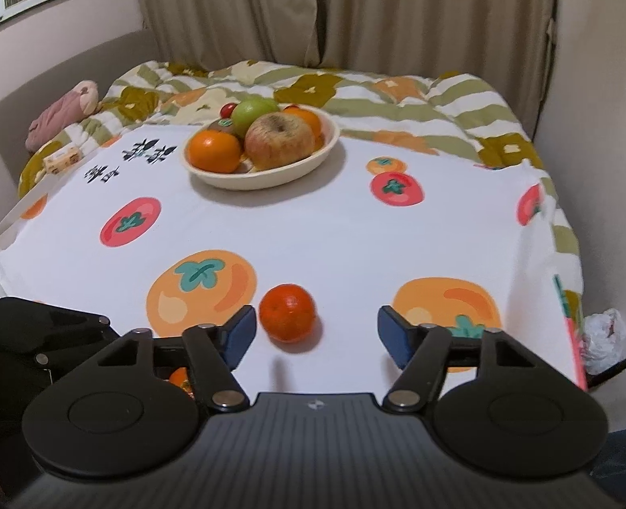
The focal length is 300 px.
| the surface at (498, 338) camera range | 8.2 cm. |
| Euclidean the surface at (144, 79)–the surface at (498, 338) | 162.6 cm. |
| sensor-to-surface at (346, 63) distance | 119.5 cm. |
| the surface at (144, 79) depth value | 111.6 cm. |
| the surface at (161, 38) camera distance | 129.8 cm. |
| the surface at (165, 110) camera range | 99.7 cm. |
